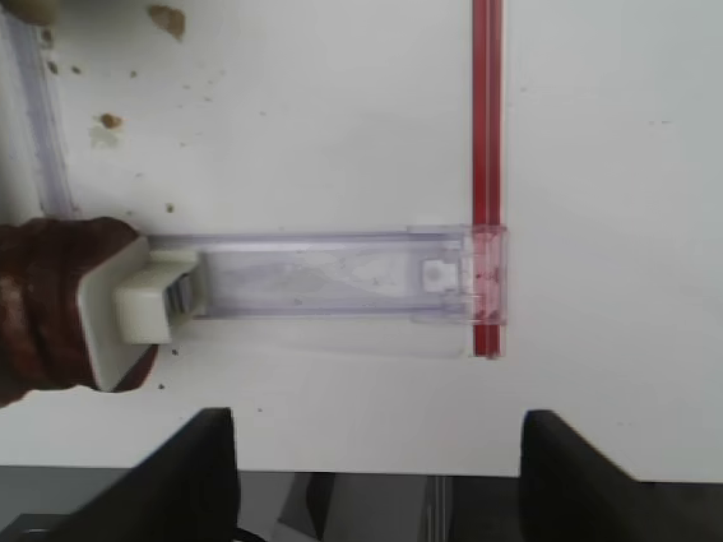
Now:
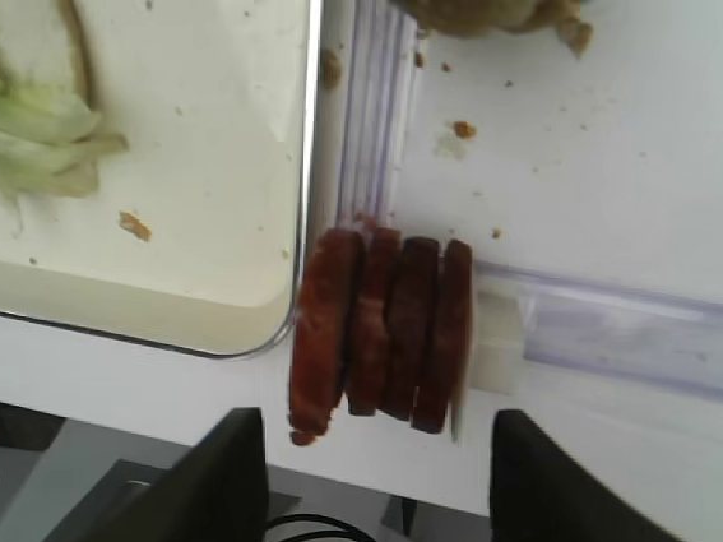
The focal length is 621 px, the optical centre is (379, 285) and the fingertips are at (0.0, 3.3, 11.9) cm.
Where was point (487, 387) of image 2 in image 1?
[138, 339]
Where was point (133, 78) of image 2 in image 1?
out of view
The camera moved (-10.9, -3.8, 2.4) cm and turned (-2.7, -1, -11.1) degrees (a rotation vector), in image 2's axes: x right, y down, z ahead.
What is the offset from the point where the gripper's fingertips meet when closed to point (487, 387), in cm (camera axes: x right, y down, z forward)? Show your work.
Same point in image 1: (138, 339)
Lens distortion: small
Without the rotation = (138, 339) rotated by (2.7, 1, 11.1) degrees = (148, 264)
Parallax in x = 148 - 487 = -339 px
Pixels from centre = 148 - 379 = -231 px
Depth = (focal length · move right - pixels from centre · move ahead) / parallax = (621 · (-10.9) - (-231) · 2.4) / (-339) = (-6768.9 - (-554.4)) / (-339) = -6214.5 / (-339) = 18.3 cm
Right of the camera = (x - centre x) · depth / focal length = (487 - 379) · 18.3 / 621 = 3.2 cm
Down from the camera = (y - centre y) · depth / focal length = (387 - 285) · 18.3 / 621 = 3.0 cm
From the fingertips = (right, down, depth) - fingertips = (3.2, 3.0, 18.3) - (0.0, 3.3, 11.9) = (3.2, -0.3, 6.4) cm
Would closing now pinch that exact spot? no
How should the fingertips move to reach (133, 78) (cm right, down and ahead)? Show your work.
Same point in image 1: out of view, so can't triangulate
Estimated depth ≈ 21.6 cm
Right of the camera = (x - centre x) · depth / focal length = (133 - 379) · 21.6 / 621 = -8.6 cm
Down from the camera = (y - centre y) · depth / focal length = (78 - 285) · 21.6 / 621 = -7.2 cm
From the fingertips = (right, down, depth) - fingertips = (-8.6, -7.2, 21.6) - (0.0, 3.3, 11.9) = (-8.6, -10.5, 9.7) cm
Would closing now pinch that exact spot? no
